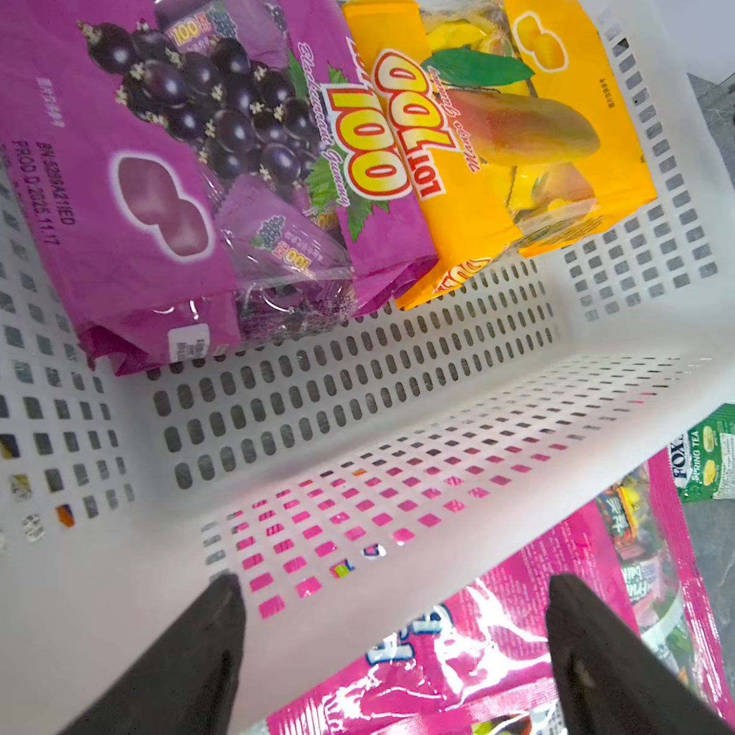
vertical aim offset for the magenta bag located at x=498, y=636, gripper frame = down: 4 in
the magenta bag located at x=498, y=636 horizontal side vs hand = right
